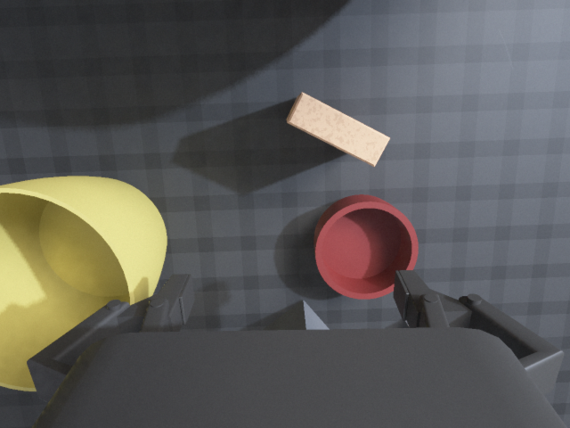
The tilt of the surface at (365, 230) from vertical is 90 deg.
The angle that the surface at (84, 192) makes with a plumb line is 3 deg.
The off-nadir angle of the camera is 14 deg.
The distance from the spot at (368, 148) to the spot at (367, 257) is 9.4 cm.
